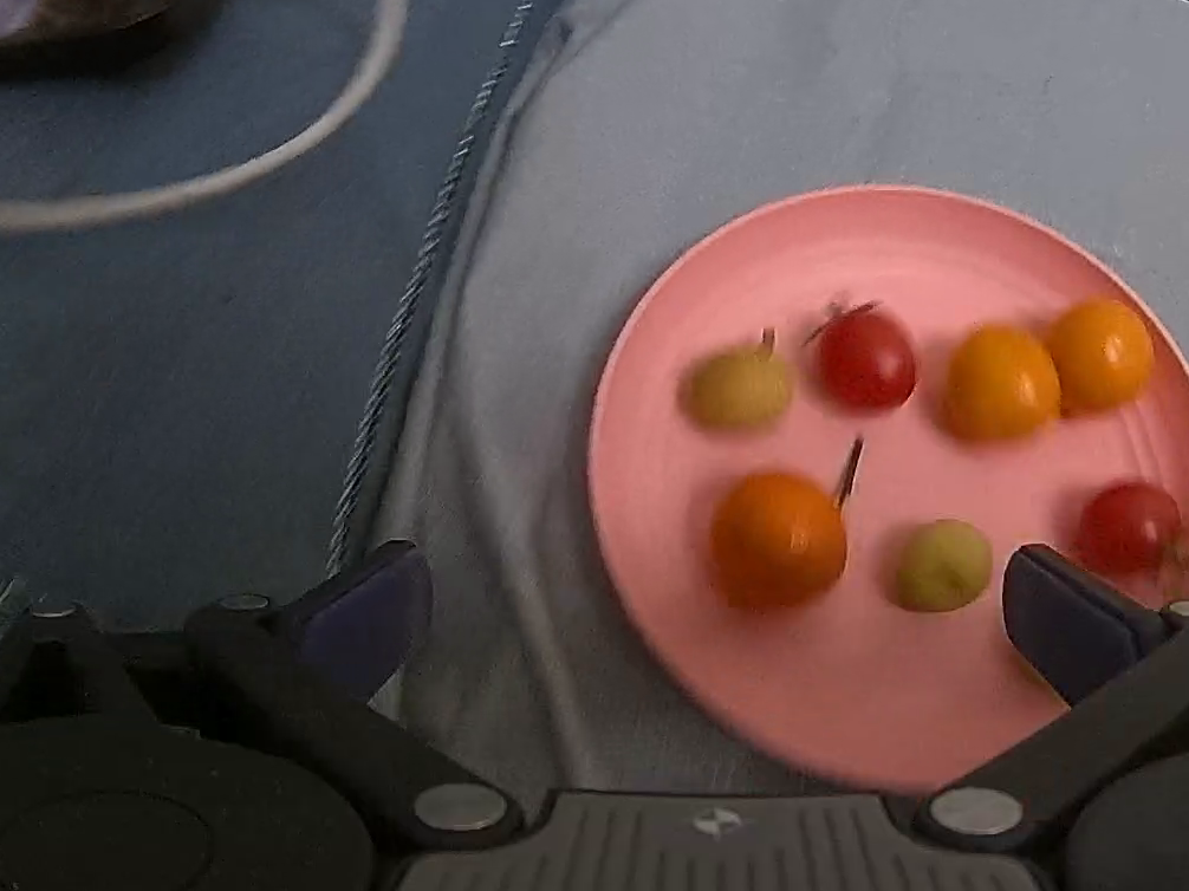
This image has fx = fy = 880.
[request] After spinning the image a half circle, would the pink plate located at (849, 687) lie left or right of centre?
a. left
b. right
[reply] a. left
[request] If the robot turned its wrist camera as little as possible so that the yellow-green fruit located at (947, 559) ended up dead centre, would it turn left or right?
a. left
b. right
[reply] b. right
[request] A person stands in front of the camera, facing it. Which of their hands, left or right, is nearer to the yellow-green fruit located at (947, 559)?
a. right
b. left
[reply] b. left
